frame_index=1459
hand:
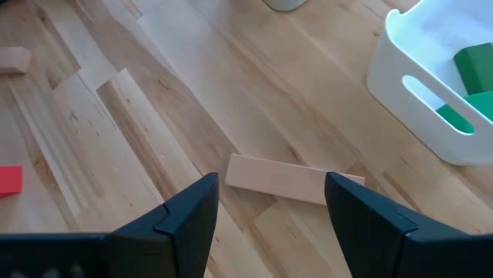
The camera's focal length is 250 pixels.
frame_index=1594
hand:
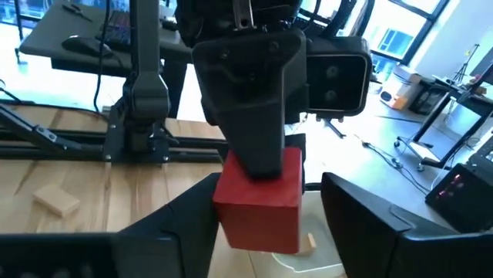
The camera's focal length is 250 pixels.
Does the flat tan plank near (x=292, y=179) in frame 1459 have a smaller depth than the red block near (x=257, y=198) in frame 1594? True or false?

false

